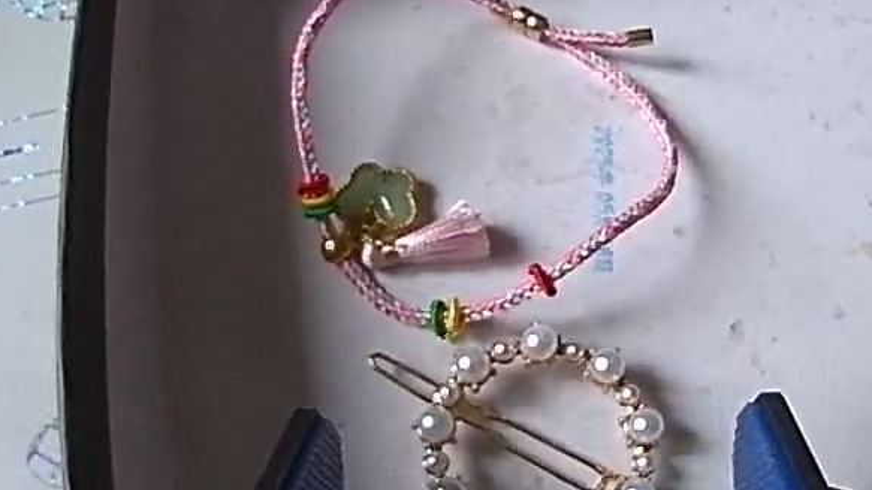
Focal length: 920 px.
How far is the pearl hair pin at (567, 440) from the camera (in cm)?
15.3
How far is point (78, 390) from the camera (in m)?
0.113
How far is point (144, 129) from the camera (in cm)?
16.5
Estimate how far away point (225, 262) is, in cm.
16.2
